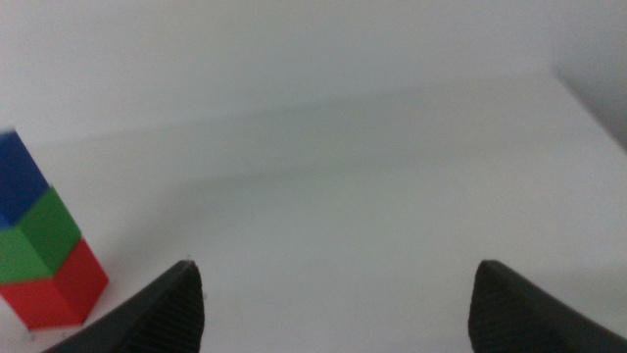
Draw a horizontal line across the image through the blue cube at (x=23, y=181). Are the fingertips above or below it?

below

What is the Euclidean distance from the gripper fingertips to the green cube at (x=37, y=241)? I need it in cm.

around 29.3 cm

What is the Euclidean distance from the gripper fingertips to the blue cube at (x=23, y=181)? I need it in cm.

around 29.4 cm

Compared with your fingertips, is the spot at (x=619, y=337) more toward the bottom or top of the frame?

bottom

